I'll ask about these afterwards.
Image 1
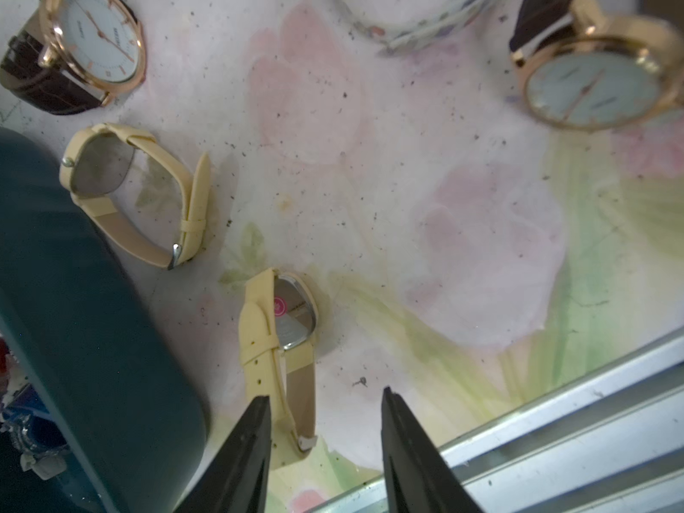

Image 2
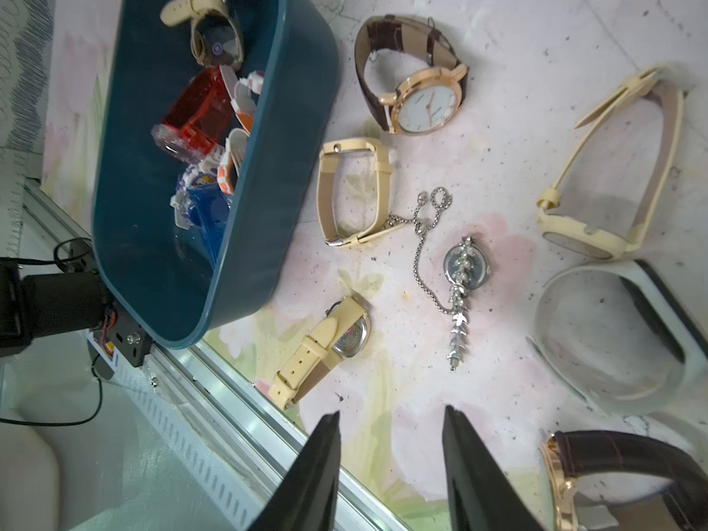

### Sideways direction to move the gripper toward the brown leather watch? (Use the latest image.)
right

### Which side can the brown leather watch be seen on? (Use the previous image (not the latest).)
left

